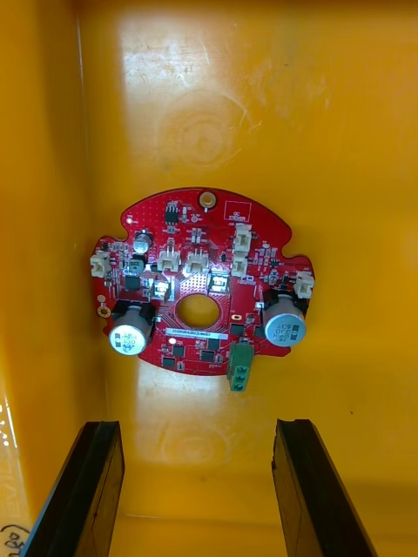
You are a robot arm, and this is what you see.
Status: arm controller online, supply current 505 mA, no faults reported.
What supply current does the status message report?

505 mA

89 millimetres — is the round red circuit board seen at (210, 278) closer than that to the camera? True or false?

false

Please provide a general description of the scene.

A roughly round red circuit board with a hole in its centre lies on a yellow-orange surface. It carries two large cylindrical components, several white connectors and a green terminal block. Two dark gripper fingers extend into view from the bottom of the image.

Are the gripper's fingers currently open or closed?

The gripper's fingers are open.

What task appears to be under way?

Apparently picking up a circuit board

